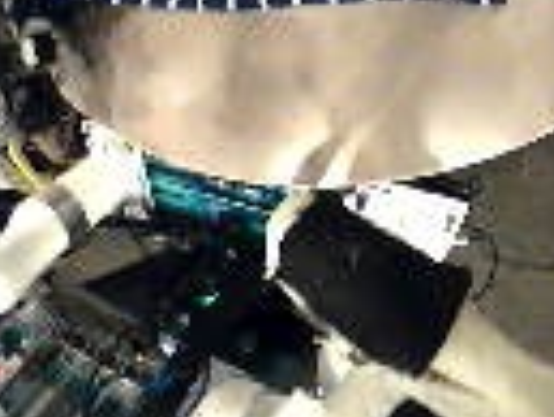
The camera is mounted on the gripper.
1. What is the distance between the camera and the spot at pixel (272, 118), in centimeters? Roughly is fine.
The depth is 31 centimeters.
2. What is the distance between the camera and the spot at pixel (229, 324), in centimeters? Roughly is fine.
The depth is 42 centimeters.
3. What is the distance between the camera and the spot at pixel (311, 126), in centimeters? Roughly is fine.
The depth is 30 centimeters.
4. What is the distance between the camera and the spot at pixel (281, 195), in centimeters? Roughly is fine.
The depth is 44 centimeters.
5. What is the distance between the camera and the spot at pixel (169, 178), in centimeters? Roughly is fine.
The depth is 51 centimeters.
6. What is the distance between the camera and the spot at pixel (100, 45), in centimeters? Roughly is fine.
The depth is 33 centimeters.
